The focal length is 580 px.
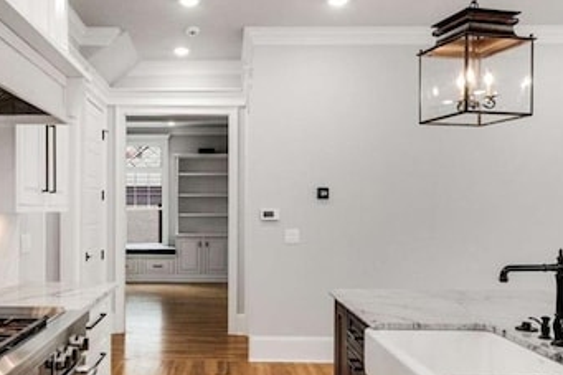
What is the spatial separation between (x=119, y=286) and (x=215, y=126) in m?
4.81

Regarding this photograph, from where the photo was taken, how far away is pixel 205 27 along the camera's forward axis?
4895 mm

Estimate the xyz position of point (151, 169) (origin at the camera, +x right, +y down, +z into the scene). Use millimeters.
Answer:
(-2419, -333, 10443)

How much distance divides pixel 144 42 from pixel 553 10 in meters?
3.39

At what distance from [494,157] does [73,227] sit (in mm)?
3607

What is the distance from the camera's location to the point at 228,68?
238 inches

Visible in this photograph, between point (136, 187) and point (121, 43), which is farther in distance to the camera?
point (136, 187)

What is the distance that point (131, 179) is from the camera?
10.3 metres

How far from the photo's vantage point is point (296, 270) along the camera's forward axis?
5.07 m

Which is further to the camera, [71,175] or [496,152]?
[496,152]

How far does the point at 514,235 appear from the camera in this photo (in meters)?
5.24

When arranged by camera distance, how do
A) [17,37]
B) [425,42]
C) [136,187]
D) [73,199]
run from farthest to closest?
[136,187] > [425,42] > [73,199] > [17,37]

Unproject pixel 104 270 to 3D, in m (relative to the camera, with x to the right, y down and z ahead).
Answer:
(-1.76, 0.82, 5.52)

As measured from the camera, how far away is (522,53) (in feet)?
9.10

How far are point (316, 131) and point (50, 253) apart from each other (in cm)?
245

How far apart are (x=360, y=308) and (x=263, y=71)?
2.84 meters

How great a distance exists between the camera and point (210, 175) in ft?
34.2

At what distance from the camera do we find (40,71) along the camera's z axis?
1899mm

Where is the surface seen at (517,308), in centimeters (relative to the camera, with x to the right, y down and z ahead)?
(110, 57, 283)

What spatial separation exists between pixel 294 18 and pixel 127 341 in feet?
11.2

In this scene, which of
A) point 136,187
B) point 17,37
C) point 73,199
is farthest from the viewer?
point 136,187

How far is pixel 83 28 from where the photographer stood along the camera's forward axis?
471 cm

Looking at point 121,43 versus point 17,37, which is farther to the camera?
point 121,43
